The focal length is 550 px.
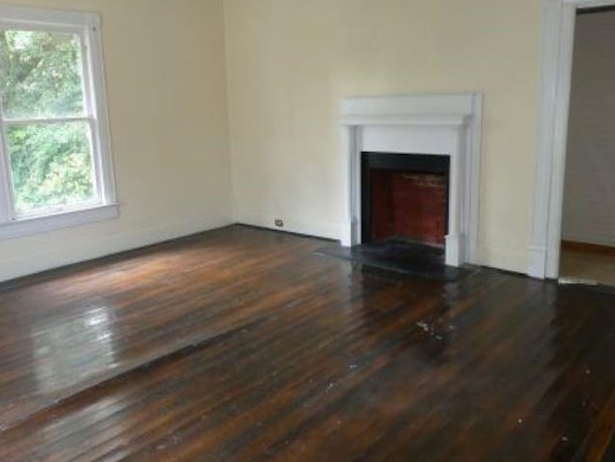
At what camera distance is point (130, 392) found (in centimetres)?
265

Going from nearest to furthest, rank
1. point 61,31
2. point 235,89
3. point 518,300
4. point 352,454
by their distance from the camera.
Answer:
point 352,454, point 518,300, point 61,31, point 235,89

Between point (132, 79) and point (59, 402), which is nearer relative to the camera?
point (59, 402)

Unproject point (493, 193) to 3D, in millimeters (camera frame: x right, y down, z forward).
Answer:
(1445, -293, 4334)

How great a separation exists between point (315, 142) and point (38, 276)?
109 inches

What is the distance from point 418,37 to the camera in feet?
14.7

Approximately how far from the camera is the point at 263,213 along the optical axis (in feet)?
19.7

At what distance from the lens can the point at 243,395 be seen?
2.62 metres

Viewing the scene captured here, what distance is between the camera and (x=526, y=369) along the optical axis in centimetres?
283

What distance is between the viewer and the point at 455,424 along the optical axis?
2361 millimetres

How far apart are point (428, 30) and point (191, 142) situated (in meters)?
2.62

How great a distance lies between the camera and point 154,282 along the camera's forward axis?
169 inches

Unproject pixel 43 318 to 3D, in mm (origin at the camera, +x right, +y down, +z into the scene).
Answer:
(-1773, 584, 3615)

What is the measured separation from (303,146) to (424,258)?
1.70 meters

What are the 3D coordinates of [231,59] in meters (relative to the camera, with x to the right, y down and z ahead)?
(-0.82, -1.85, 5.84)

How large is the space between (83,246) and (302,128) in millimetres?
2364

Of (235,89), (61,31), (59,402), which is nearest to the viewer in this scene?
(59,402)

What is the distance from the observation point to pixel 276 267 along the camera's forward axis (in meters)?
4.63

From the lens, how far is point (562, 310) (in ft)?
11.7

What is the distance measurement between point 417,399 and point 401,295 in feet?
4.44

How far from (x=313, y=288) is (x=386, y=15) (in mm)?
2396

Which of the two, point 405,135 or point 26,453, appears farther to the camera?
point 405,135
